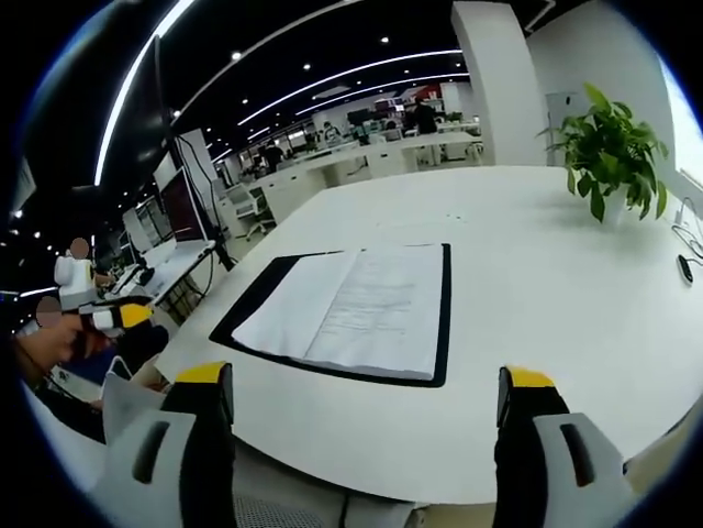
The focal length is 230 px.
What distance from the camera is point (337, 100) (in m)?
5.083

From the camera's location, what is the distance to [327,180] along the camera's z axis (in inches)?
123.56

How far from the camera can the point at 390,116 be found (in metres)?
4.178

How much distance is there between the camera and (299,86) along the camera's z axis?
393.5 cm

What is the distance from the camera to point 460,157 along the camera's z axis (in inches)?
161.63

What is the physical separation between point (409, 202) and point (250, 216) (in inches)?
119.59

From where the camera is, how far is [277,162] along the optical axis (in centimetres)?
434.9

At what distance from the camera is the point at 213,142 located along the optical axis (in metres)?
4.306

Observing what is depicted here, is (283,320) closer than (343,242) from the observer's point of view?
Yes

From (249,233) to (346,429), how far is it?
351.6cm

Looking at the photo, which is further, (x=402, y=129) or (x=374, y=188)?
(x=402, y=129)

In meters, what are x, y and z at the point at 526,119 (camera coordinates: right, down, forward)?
(1.886, -1.717, 1.703)

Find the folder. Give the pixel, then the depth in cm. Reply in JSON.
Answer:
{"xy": [353, 304], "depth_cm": 38.9}

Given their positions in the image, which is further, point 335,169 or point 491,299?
point 335,169

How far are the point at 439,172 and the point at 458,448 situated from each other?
3.486ft

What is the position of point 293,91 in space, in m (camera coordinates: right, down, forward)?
(-1.549, -4.117, 4.026)

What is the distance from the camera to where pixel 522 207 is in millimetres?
524

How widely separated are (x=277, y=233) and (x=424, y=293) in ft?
2.241
